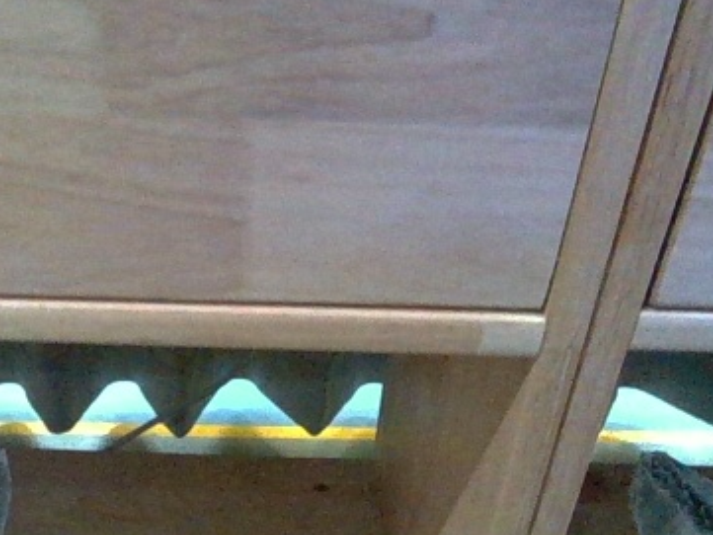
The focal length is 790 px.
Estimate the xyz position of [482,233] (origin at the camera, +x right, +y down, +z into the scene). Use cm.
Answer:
(4.6, -1.2, 30.1)

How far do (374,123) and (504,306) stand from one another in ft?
0.310

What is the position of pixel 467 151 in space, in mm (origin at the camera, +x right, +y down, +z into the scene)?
(37, -40, 282)

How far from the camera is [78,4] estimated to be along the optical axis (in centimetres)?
24.9

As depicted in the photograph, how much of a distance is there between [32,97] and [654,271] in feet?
0.791

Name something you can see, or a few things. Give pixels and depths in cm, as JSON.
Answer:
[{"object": "upright divider", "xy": [565, 421], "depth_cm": 35.4}]

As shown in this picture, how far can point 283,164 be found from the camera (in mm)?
281

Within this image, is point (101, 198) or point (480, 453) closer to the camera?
point (101, 198)

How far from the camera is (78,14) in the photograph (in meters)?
0.250

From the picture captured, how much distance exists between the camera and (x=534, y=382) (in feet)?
1.112

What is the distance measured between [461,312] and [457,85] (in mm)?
91

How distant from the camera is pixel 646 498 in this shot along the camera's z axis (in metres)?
0.103

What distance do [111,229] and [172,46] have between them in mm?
73

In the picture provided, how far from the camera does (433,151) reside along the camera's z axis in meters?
0.281

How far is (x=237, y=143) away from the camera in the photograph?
0.276m

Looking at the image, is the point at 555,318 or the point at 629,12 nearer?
the point at 629,12

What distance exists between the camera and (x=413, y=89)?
0.888 ft
